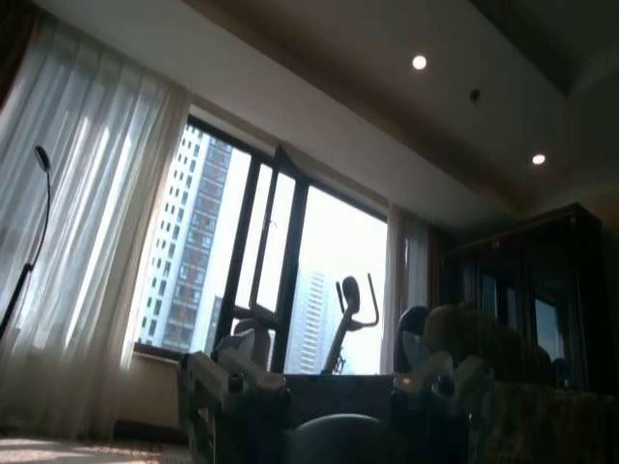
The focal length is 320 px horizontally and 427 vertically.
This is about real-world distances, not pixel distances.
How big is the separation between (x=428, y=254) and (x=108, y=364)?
11.726ft

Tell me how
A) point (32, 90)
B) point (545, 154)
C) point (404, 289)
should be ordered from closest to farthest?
1. point (32, 90)
2. point (545, 154)
3. point (404, 289)

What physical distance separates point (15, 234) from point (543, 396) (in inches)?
129.07

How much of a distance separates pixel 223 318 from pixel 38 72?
2.233 m

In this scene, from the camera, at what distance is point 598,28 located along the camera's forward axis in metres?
2.186

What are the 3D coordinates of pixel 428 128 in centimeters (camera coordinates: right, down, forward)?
(113.6, -78.6, 308.3)

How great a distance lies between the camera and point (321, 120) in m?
3.055

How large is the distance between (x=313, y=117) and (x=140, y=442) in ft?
8.352

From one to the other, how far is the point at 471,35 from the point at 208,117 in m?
2.504

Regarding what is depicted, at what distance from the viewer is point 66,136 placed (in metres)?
2.651

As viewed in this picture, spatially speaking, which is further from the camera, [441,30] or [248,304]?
[248,304]

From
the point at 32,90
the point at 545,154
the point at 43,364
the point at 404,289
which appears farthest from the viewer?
the point at 404,289

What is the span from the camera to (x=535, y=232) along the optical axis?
311.7 centimetres

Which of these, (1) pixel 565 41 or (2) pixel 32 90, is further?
(2) pixel 32 90

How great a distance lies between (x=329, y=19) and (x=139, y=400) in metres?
2.754

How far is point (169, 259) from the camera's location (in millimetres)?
2975

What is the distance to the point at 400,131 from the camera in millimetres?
3069

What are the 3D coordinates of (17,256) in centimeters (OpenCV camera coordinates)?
(-219.8, 12.3, 233.3)

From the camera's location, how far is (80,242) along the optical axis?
2520mm

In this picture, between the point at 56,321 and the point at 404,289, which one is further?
the point at 404,289

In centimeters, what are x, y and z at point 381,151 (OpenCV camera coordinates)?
(69.2, -63.5, 318.6)

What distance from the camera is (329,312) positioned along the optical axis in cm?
372.1

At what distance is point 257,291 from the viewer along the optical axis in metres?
3.203
